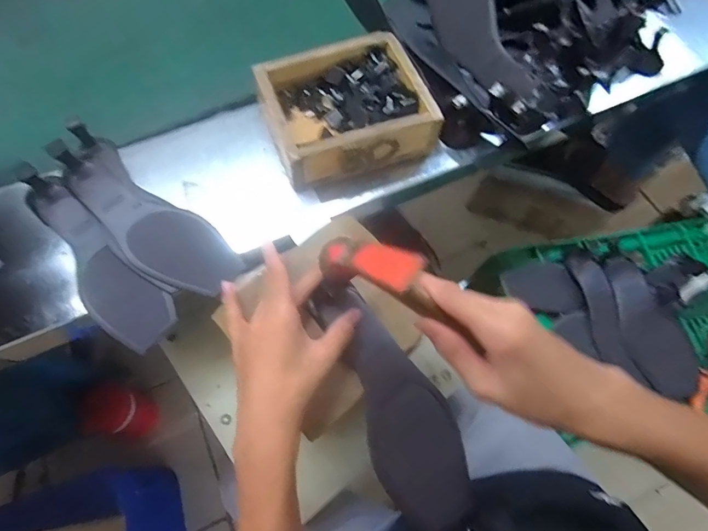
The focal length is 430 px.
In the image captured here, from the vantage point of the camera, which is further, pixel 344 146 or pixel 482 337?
pixel 344 146

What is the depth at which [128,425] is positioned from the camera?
0.993 m

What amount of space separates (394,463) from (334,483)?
6.29 inches

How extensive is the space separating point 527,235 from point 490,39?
963 mm

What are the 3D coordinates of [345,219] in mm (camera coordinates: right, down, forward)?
(-10, -49, 458)

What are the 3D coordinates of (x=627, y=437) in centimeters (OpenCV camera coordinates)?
(17.9, 11.3, 29.1)

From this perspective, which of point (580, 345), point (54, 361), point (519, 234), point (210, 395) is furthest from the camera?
point (519, 234)

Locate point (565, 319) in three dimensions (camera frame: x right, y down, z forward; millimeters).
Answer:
(326, 84, 682)

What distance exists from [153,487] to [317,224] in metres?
0.794

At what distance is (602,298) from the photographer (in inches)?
26.70

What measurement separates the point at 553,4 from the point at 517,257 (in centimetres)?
35.4

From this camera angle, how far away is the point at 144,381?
1.018m

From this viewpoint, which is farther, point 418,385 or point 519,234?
point 519,234

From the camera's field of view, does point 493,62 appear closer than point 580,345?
Yes

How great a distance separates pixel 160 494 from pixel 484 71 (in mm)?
1039

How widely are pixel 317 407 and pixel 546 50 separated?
50.2cm

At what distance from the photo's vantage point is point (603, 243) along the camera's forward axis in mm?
713

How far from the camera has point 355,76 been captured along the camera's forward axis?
53.3 cm

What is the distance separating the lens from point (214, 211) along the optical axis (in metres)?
0.492

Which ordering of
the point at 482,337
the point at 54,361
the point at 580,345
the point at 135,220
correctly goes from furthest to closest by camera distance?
the point at 54,361
the point at 580,345
the point at 135,220
the point at 482,337

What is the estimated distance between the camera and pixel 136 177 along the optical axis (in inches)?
19.72

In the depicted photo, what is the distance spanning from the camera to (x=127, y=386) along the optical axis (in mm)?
995

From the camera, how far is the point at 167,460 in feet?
3.412
